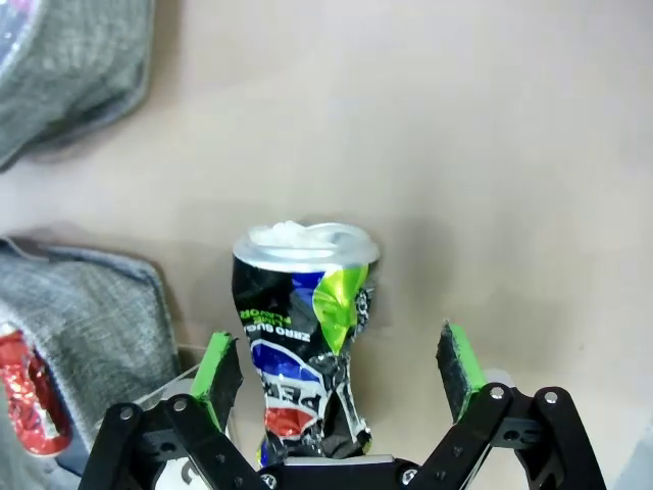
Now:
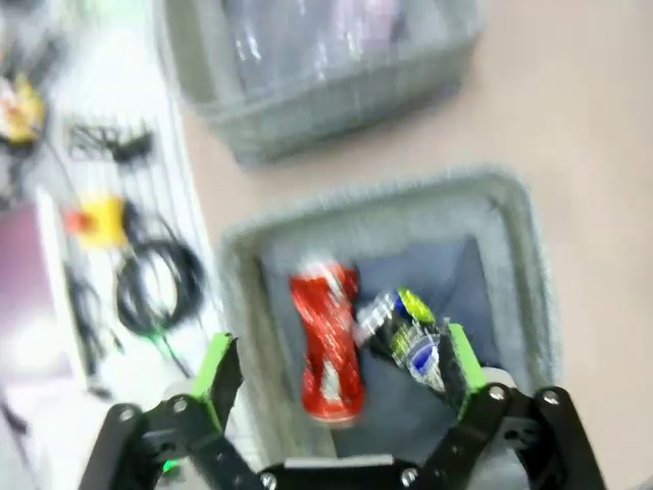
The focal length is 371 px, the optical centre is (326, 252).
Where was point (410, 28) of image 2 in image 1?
out of view
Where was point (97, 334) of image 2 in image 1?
out of view
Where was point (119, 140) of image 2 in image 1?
out of view
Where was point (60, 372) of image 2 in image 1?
out of view
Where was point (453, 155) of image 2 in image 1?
[116, 198]
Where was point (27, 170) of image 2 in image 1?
out of view
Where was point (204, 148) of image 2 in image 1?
out of view
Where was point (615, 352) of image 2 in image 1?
out of view
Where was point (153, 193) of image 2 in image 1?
out of view
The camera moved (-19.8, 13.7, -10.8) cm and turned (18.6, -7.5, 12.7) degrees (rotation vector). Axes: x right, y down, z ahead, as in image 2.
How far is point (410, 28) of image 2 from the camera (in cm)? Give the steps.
In image 1: out of view, so can't triangulate
Depth: about 29.2 cm
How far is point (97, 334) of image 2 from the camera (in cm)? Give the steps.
In image 1: out of view, so can't triangulate
Depth: about 53.8 cm
